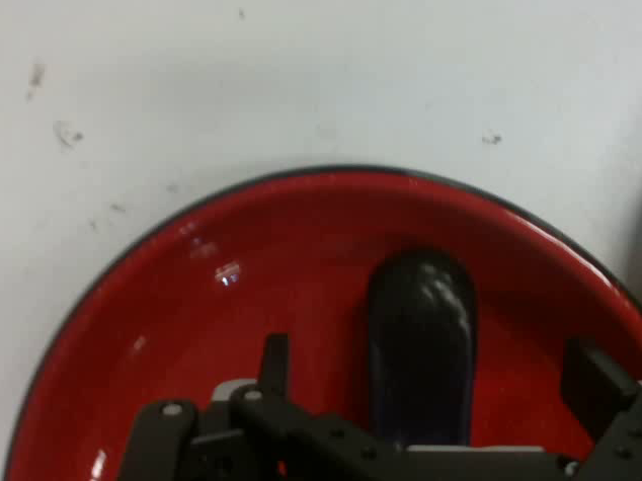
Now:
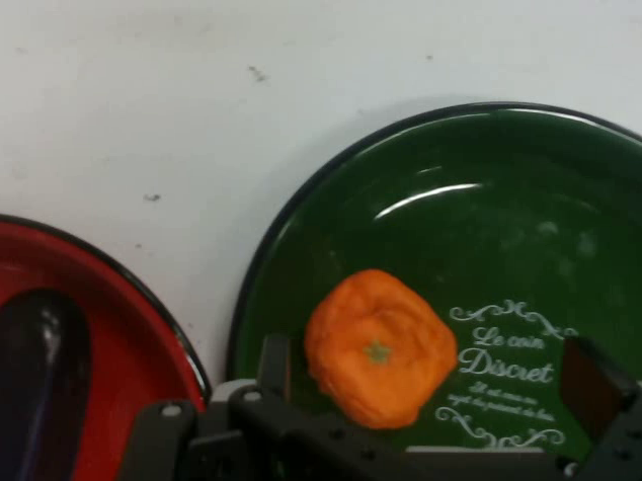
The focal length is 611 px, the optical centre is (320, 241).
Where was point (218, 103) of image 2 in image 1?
[552, 26]
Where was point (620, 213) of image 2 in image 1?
out of view
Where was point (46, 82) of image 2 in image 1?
[345, 31]
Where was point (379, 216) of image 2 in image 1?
out of view
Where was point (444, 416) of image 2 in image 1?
out of view
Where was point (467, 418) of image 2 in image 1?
out of view
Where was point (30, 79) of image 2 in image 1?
[327, 30]
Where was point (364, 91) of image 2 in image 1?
out of view
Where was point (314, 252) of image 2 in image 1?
out of view
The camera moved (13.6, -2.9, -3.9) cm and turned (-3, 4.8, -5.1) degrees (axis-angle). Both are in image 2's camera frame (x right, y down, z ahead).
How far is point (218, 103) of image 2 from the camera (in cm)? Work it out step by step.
Match in image 1: (552, 26)
Lens distortion: small
Corrected for the turn = (552, 26) rotated by (3, -4.8, 5.1) degrees = (518, 15)
Disparity in x = 518 - 218 = 300 px
Pixels from centre = 518 - 320 = 198 px
Depth = (focal length · move right - pixels from centre · move ahead) / disparity = (611 · 13.6 - 198 · (-3.9)) / 300 = (8309.6 - (-772.2)) / 300 = 9081.8 / 300 = 30.3 cm
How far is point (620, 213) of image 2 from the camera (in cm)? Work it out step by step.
Match in image 1: out of view, so can't triangulate
Estimated depth ≈ 28.1 cm
